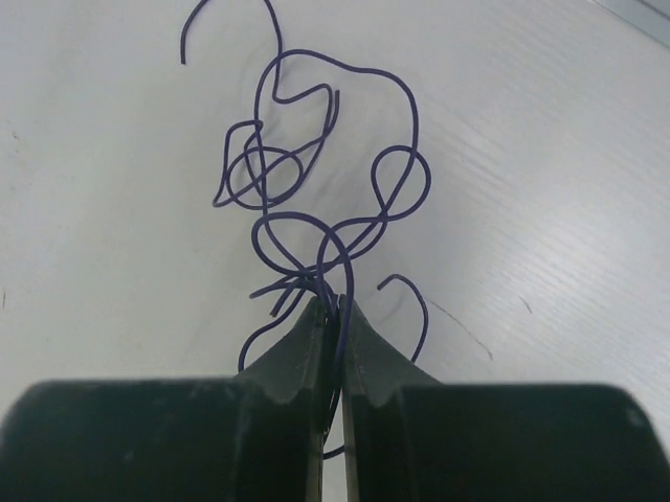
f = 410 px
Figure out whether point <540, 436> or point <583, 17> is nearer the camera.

point <540, 436>

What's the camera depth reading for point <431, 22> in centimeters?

17.1

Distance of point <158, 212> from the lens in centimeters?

21.2

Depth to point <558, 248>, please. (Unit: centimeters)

17.4

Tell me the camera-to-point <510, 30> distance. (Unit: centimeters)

16.5

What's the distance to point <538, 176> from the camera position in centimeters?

17.3

